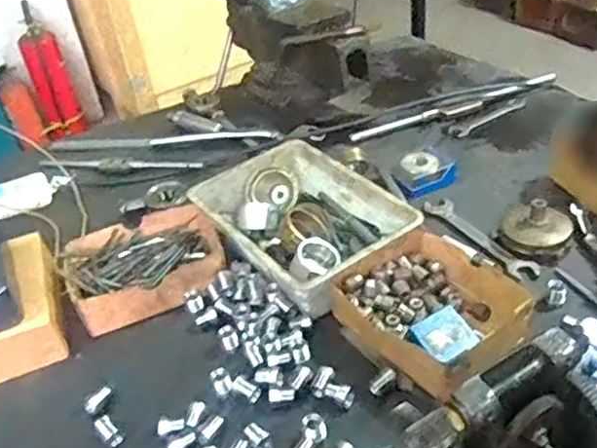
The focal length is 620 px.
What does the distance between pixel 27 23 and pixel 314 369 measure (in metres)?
2.02

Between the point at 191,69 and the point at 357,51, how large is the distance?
1.48m

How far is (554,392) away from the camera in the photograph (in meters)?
0.39

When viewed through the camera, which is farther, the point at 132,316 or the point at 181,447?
the point at 132,316

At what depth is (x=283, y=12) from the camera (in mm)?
1062

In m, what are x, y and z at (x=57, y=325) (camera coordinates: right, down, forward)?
(-0.256, 0.108, 0.662)

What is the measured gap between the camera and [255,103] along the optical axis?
1.12 metres

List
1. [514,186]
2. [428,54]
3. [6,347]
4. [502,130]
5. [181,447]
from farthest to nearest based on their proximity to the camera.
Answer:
[428,54]
[502,130]
[514,186]
[6,347]
[181,447]

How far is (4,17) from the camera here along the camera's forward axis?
7.310 feet

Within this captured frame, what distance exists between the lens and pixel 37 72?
2.29m

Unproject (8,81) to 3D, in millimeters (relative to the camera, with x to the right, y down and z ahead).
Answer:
(-1079, -531, 2310)

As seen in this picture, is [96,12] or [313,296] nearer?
[313,296]

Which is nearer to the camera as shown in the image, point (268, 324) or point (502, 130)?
point (268, 324)

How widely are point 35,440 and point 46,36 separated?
81.59 inches

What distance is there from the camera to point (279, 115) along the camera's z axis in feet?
3.65

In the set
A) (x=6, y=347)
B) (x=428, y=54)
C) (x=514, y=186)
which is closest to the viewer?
(x=6, y=347)

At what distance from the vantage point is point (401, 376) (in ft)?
1.93

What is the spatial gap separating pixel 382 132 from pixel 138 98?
1.55 m

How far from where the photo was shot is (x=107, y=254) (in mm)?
743

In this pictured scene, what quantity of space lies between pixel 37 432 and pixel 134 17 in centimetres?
187.1

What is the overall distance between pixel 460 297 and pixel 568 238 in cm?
14.7

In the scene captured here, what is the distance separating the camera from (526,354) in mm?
385

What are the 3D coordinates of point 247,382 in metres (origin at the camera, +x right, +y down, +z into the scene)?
(-0.048, 0.151, 0.590)
